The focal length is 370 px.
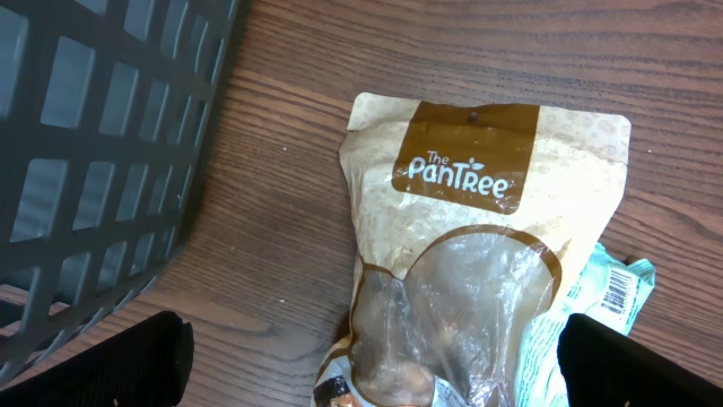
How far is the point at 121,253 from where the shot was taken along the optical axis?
162 mm

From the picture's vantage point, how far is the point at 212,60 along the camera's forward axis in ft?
0.643

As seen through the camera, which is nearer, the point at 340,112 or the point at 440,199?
the point at 440,199

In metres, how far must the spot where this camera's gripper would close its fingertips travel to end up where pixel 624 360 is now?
0.057

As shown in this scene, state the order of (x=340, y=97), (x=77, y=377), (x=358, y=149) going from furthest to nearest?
(x=340, y=97) → (x=358, y=149) → (x=77, y=377)

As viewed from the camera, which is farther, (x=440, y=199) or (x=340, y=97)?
(x=340, y=97)

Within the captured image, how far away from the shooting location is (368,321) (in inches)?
8.23

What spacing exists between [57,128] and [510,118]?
0.653 ft

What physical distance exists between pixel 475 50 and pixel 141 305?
0.295 metres

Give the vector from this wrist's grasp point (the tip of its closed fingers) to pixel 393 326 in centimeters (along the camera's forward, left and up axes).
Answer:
(10.5, -1.8, -3.3)

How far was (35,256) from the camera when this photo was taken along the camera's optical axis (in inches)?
4.55

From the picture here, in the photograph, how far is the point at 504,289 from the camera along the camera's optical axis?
18.7 cm

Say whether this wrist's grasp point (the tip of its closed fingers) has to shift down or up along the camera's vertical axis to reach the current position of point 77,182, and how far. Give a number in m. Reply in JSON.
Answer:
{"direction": "up", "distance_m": 0.041}

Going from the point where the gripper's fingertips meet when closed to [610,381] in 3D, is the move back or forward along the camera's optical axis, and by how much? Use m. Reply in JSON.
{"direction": "back", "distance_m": 0.020}

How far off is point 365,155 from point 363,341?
111 mm

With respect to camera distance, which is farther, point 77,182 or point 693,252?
point 693,252

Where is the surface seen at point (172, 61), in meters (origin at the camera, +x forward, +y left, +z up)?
(0.158, 0.083, 0.062)

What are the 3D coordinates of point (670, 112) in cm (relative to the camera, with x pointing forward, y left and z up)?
(23.1, -19.6, 5.9)

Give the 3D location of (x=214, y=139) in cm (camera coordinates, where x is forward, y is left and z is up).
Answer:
(25.1, 10.2, 4.5)

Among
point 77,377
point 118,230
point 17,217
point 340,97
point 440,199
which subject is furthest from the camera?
point 340,97

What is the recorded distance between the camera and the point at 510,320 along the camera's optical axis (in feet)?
0.609

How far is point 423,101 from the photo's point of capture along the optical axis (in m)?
0.242

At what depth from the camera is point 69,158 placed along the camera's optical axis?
117mm

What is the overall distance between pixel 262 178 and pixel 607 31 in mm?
244

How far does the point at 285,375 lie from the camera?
0.261 metres

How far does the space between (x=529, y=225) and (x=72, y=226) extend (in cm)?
19.7

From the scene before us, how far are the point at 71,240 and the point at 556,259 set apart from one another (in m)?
0.209
